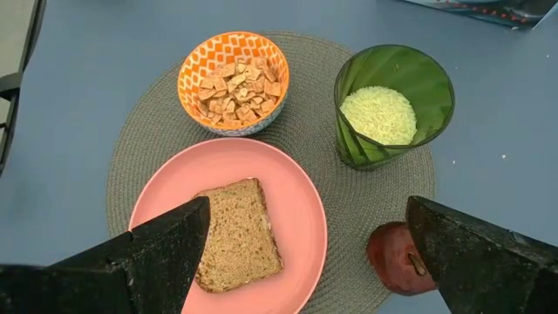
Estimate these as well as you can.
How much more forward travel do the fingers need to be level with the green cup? Approx. 6.3 inches.
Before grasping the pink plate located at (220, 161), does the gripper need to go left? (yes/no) Yes.
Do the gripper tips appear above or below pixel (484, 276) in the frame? Above.
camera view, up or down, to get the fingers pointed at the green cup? Up.
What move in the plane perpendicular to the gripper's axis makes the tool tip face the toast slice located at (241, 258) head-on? Left 1.9 inches; down 5.3 inches.
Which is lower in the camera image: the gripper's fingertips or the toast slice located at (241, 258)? The toast slice located at (241, 258).
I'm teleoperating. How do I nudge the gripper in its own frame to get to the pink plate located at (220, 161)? Left 3.0 inches; down 2.2 inches; forward 7.6 inches.
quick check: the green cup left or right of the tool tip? Right.
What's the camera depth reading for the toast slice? Approx. 10.9 inches.
